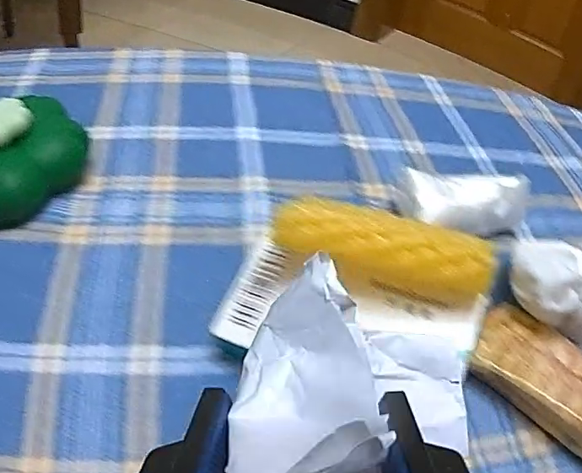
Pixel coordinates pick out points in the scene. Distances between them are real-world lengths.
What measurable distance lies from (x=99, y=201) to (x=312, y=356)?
0.561 ft

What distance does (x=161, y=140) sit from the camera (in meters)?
0.287

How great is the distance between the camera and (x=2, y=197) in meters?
0.213

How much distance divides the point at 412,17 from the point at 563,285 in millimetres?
1960

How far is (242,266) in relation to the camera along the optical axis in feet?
0.750

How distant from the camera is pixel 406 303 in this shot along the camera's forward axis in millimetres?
176

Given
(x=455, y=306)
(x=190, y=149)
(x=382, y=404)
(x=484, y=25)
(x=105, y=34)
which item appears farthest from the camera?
(x=484, y=25)

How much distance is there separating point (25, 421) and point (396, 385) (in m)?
0.131

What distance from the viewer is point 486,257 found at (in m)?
0.158

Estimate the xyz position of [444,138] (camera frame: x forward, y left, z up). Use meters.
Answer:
(0.336, -0.103, 0.067)

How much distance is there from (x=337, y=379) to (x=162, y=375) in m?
0.098

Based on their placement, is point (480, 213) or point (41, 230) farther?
point (480, 213)

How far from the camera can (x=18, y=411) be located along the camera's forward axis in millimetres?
164

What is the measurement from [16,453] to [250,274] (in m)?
0.110

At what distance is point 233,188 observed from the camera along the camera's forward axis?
266 millimetres

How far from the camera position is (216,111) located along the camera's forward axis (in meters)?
0.315

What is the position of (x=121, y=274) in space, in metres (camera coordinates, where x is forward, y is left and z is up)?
(0.215, 0.073, -0.016)

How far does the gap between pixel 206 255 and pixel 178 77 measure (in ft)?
0.547

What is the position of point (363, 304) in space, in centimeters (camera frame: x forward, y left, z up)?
(17.8, -2.5, -2.4)

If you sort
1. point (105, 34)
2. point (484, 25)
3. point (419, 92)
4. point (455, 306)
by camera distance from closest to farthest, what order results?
point (455, 306), point (419, 92), point (105, 34), point (484, 25)

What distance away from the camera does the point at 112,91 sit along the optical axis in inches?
12.62

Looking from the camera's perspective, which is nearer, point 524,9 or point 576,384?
point 576,384

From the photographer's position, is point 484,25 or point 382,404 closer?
point 382,404
